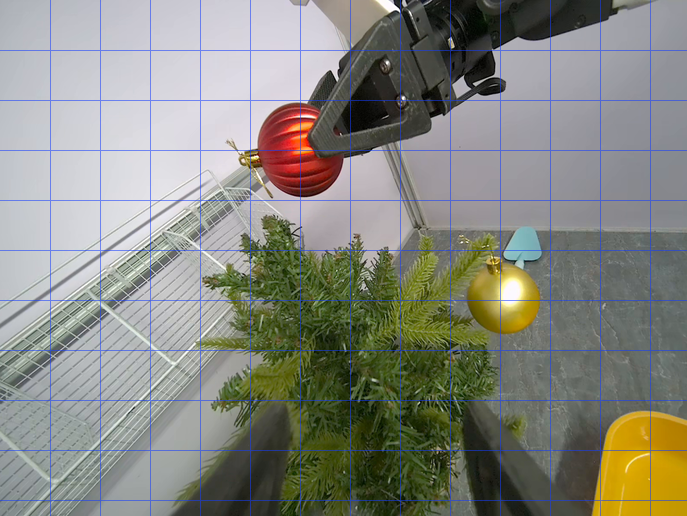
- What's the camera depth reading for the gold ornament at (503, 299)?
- 9.0 inches
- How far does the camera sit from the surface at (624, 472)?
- 11.8 inches
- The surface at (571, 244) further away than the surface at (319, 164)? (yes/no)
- yes
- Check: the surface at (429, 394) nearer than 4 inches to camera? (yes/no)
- no
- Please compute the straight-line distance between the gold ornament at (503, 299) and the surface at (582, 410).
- 11.1 inches
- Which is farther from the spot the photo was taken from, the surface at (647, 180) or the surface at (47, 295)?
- the surface at (647, 180)
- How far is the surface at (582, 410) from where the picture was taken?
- 14.2 inches
